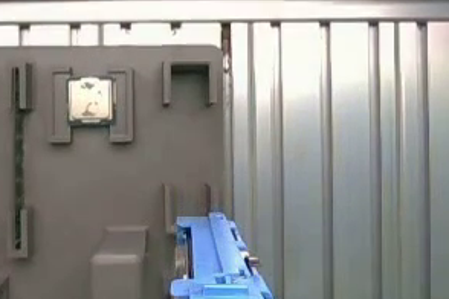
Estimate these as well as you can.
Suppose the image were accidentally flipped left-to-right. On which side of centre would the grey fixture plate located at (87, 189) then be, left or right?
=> Right
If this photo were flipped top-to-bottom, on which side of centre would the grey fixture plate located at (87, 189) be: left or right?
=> Left
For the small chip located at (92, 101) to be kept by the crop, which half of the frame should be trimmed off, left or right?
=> Right
